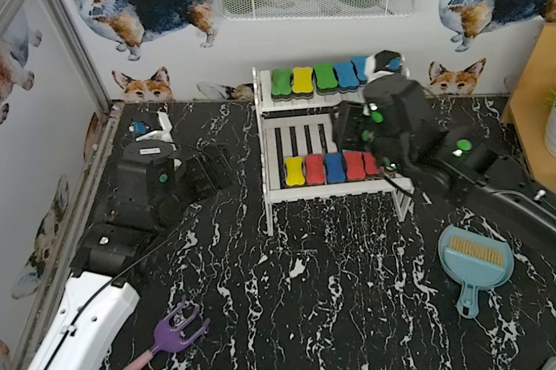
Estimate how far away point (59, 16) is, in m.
1.028
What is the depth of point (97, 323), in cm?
45.3
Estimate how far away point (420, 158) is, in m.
0.548
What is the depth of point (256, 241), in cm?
97.8
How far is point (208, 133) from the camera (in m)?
1.179
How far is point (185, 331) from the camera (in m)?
0.859
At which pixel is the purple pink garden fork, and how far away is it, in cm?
(169, 336), 85.2 cm
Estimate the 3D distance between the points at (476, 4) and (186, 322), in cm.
93.0
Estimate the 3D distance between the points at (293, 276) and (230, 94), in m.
0.559
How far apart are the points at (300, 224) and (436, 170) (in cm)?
53.6
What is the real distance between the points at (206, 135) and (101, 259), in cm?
69.7
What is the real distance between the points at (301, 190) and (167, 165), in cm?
39.0
